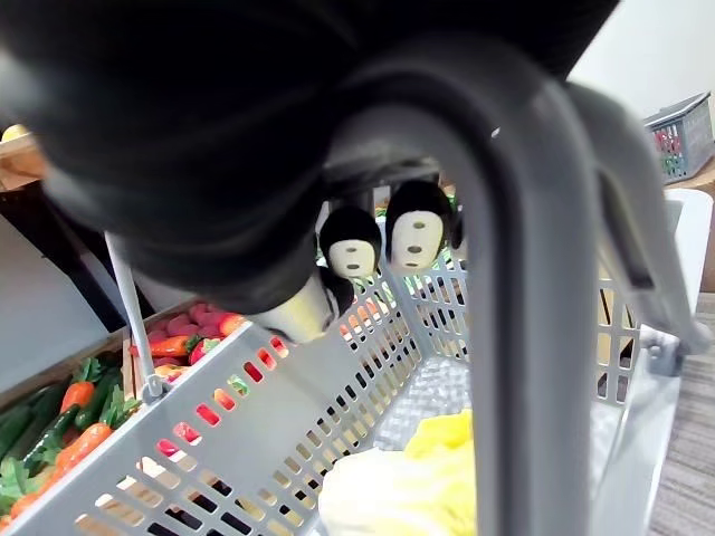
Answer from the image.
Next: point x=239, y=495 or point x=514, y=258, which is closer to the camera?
Point x=514, y=258.
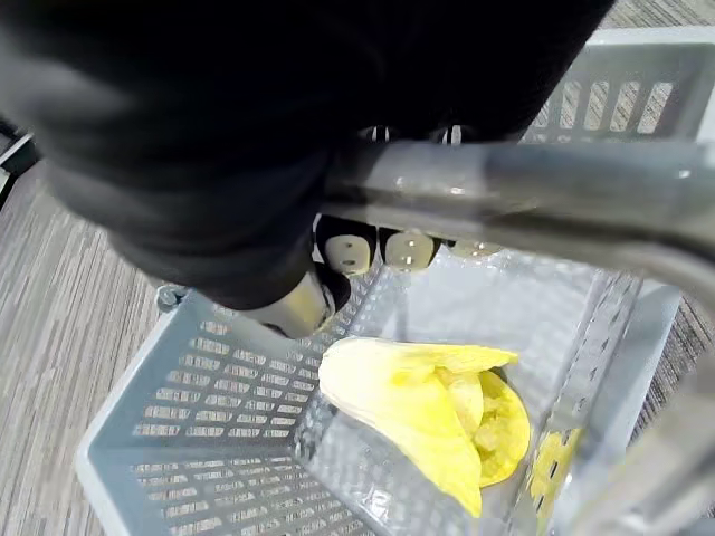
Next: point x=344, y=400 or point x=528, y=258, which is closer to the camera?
Point x=344, y=400.
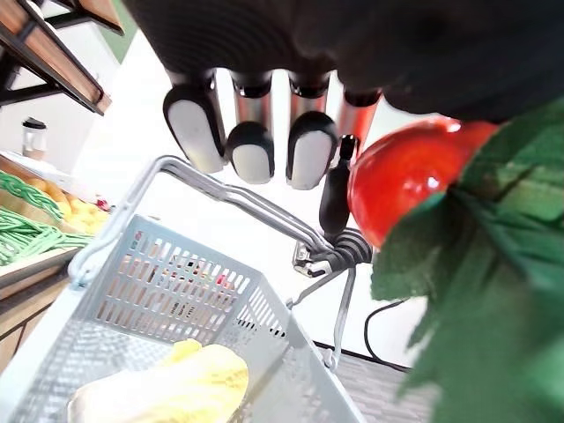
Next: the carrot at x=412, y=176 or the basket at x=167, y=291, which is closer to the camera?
The carrot.
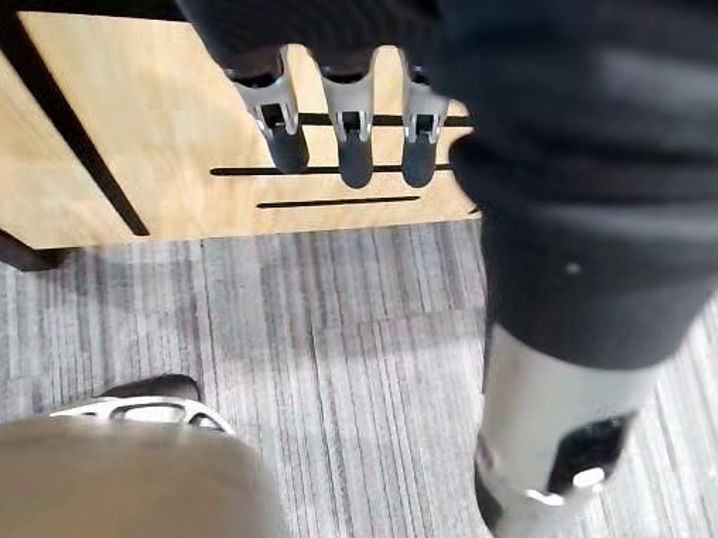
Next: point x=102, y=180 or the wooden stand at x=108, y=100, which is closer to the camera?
The wooden stand at x=108, y=100.
